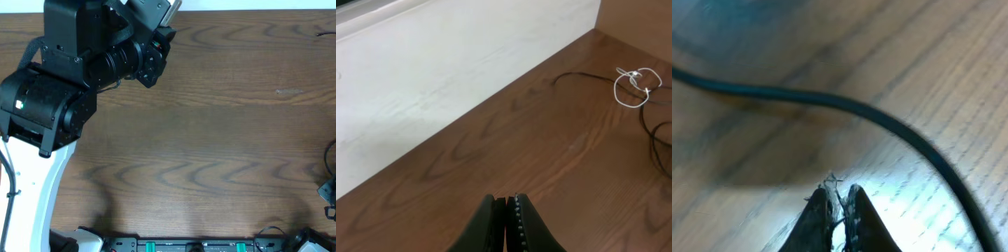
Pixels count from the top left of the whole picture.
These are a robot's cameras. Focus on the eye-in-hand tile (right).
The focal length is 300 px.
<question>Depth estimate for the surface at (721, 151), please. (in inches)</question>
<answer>5.2 in</answer>
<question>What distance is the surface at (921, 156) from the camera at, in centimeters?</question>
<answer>13.7 cm</answer>
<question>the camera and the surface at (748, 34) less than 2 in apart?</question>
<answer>nope</answer>
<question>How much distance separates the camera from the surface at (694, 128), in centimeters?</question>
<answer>12.9 cm</answer>
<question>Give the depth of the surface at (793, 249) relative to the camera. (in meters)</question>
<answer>0.066 m</answer>
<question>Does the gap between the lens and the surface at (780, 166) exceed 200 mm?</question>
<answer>nope</answer>
